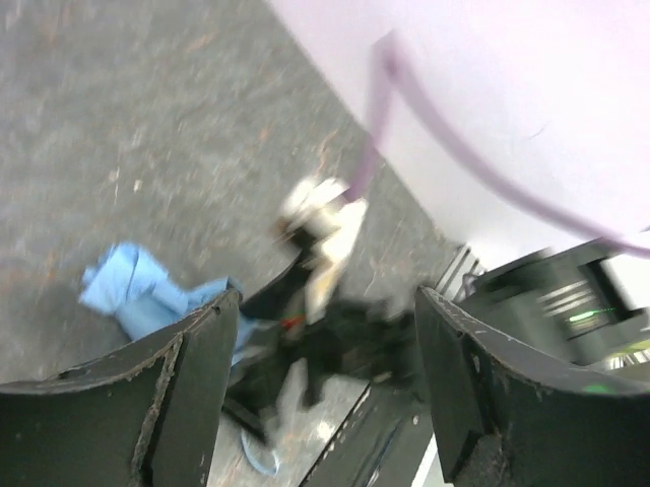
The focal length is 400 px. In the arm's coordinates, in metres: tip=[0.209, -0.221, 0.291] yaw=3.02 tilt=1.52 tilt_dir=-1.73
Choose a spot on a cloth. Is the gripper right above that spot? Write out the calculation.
Cloth: at (129, 286)
Going straight down, the gripper lands at: (136, 430)
Offset right in the picture ~ -0.047 m
Offset up in the picture ~ 0.093 m
Picture right, in the arm's axes = (cos(yaw), sin(yaw)) = (cos(3.02), sin(3.02)) = (-0.993, 0.121)
Picture up, in the arm's axes = (-sin(yaw), cos(yaw)) = (-0.121, -0.993)
Move = offset right * picture right + offset up * picture up = -0.047 * (-0.993, 0.121) + 0.093 * (-0.121, -0.993) = (0.035, -0.098) m
New position = tip + move = (0.209, -0.221) + (0.035, -0.098) = (0.244, -0.319) m
Distance to move = sqrt(0.035**2 + (-0.098)**2) = 0.104 m
Lined up (within 0.02 m)? 0.104 >= 0.02, so no
